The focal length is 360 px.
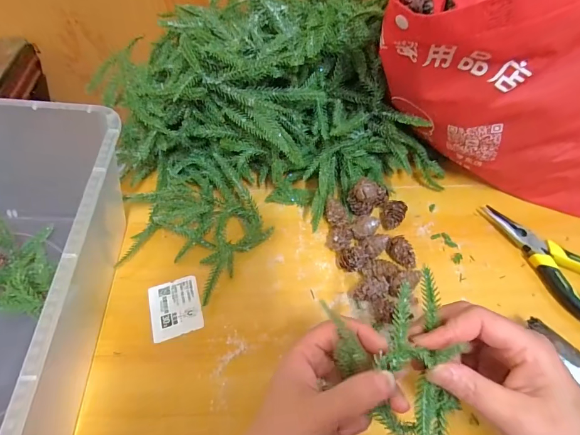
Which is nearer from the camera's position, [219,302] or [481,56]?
[481,56]

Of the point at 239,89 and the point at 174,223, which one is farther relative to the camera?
the point at 174,223

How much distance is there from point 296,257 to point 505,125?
0.245 m

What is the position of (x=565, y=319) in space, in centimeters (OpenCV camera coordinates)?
(26.9, 9.9, 34.1)

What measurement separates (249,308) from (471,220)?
262 millimetres

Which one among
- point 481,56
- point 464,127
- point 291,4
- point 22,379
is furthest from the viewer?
point 291,4

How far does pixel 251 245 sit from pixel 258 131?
0.393ft

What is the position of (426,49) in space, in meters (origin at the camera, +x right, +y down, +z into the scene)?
(0.113, -0.139, 0.293)

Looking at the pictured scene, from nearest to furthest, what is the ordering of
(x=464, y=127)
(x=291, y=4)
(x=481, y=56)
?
(x=481, y=56), (x=464, y=127), (x=291, y=4)

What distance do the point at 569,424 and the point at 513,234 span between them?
22.3 cm

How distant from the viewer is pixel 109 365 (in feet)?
1.084

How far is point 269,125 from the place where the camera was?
0.347 meters

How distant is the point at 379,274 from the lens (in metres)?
0.348

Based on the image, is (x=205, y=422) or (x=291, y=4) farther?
(x=291, y=4)

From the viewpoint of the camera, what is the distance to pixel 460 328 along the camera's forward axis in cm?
21.3

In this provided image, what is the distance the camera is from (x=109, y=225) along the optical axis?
14.65 inches

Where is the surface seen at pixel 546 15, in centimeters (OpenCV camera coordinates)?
(18.6, -14.6, 25.3)

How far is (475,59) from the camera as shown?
0.958ft

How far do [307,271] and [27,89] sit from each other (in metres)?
0.593

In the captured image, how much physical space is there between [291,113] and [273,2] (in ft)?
0.384

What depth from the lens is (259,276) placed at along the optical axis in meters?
0.372

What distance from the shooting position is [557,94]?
0.987 feet

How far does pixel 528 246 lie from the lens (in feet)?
1.192
